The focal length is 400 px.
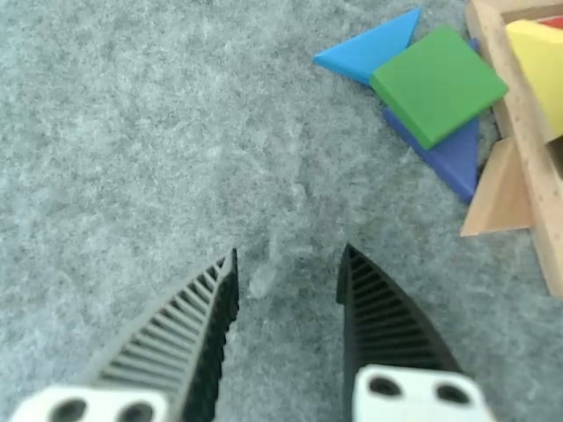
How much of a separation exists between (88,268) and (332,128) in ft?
0.355

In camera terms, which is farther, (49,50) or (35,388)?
(49,50)

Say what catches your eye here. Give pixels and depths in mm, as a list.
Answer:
- grey carpet (132,132): 162 mm

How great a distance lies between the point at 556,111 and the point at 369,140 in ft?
0.222

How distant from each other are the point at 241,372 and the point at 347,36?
13.9 cm

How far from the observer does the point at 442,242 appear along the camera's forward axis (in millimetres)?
147

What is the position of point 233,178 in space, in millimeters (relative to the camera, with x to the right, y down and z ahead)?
(-18, -13, 156)

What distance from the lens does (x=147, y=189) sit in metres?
0.157

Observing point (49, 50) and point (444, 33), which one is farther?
point (49, 50)

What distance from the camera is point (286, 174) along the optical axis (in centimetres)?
15.5

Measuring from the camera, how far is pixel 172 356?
0.086 meters

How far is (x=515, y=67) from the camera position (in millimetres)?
153

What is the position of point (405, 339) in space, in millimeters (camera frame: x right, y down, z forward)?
(28, 29, 90)

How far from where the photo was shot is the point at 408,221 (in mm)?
149

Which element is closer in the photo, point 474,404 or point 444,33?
point 474,404

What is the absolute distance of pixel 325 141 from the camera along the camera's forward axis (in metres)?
0.158

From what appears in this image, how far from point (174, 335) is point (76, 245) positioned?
8.1cm

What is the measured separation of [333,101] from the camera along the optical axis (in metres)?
0.161
